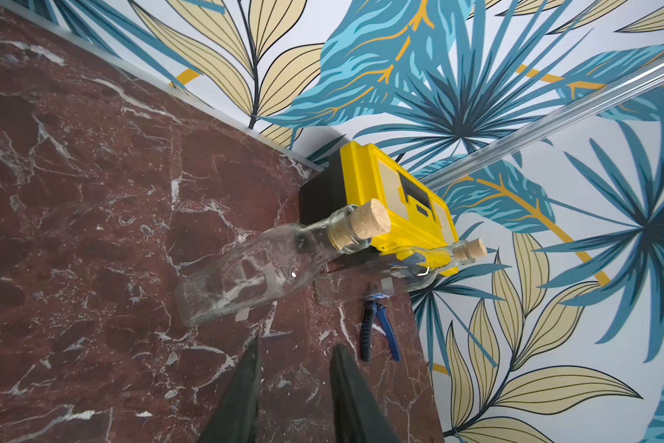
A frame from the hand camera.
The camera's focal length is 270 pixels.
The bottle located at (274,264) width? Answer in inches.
approx. 2.0 in

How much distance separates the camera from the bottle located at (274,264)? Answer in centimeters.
approx. 21.4 cm

